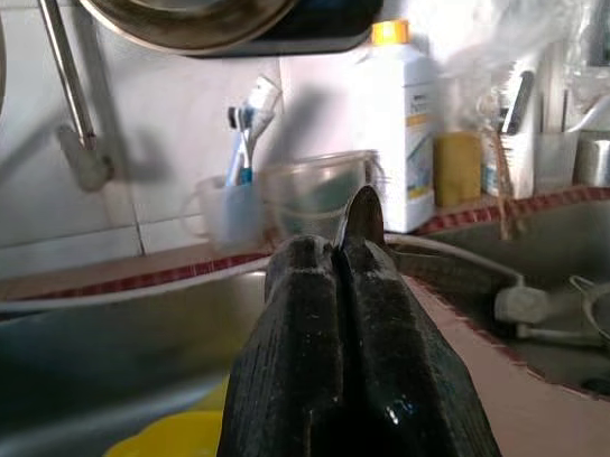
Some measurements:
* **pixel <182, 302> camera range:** 47 cm
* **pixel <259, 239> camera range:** 50 cm
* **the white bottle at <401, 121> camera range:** 47 cm
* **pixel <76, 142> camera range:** 41 cm
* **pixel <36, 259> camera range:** 50 cm
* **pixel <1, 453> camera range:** 43 cm
